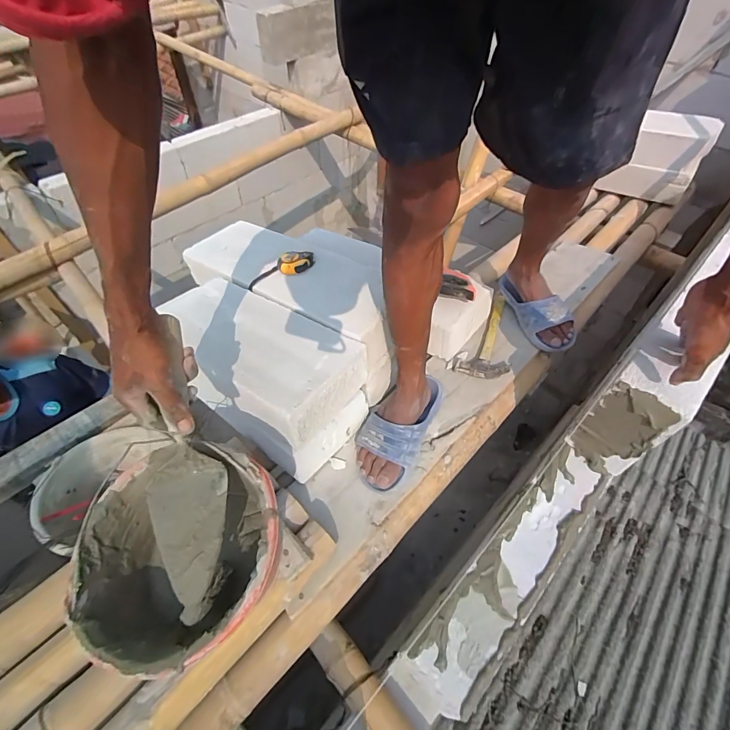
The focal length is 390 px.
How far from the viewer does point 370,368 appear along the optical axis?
29.87 inches

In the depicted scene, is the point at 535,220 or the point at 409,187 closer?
the point at 409,187

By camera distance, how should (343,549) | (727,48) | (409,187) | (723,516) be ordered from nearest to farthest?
1. (409,187)
2. (343,549)
3. (727,48)
4. (723,516)

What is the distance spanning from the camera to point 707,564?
1.82 m

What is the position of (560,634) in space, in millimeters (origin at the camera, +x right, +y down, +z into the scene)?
(784, 1078, 1551)

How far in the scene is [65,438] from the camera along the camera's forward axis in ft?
2.65

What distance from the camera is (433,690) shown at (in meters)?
0.50

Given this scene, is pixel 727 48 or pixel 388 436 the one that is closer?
pixel 388 436

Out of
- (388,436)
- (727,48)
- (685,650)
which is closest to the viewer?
(388,436)

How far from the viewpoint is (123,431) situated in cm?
83.9

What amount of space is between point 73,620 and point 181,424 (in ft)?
0.76

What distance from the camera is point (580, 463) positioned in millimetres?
669

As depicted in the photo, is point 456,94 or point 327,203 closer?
point 456,94

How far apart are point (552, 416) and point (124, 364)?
235.7 centimetres

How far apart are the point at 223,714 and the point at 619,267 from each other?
1.29 m

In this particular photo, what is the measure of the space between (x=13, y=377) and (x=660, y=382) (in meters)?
1.69

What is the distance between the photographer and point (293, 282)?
0.85 meters

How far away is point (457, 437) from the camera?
2.521 ft

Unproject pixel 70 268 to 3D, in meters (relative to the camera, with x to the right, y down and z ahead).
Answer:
(-0.903, -0.297, 1.188)

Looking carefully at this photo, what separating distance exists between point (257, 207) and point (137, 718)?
2185 millimetres

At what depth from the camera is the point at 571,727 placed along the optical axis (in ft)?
4.41

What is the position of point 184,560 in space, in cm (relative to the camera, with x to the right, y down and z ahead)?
(-19.7, 21.2, 42.1)

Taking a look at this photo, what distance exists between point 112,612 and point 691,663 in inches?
83.05
